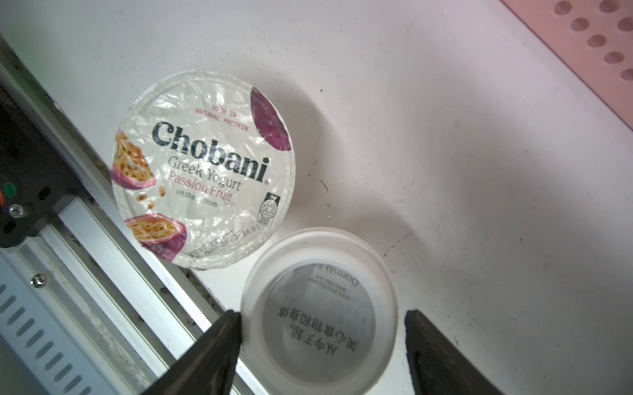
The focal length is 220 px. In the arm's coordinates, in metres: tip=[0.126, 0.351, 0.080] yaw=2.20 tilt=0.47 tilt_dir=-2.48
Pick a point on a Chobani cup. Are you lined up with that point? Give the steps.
Chobani cup: pixel (203, 171)
Going straight down, the gripper lands at: (317, 322)
Offset right in the image ≈ -0.060 m
Offset up in the image ≈ 0.062 m
Image right, in the arm's axes = (cos(yaw), sin(yaw)) = (cos(2.20), sin(2.20)) = (-0.589, 0.808)
Image up, in the arm's axes = (-sin(yaw), cos(yaw)) = (-0.808, -0.589)
Move = offset right * image right + offset up * image up = -0.060 * (-0.589, 0.808) + 0.062 * (-0.808, -0.589) = (-0.015, -0.085) m
Target = tip + move = (0.126, 0.351) + (-0.015, -0.085) = (0.111, 0.266) m
Length of the move = sqrt((-0.015)^2 + (-0.085)^2) = 0.086 m
Lined up (within 0.02 m)? 0.086 >= 0.02, so no
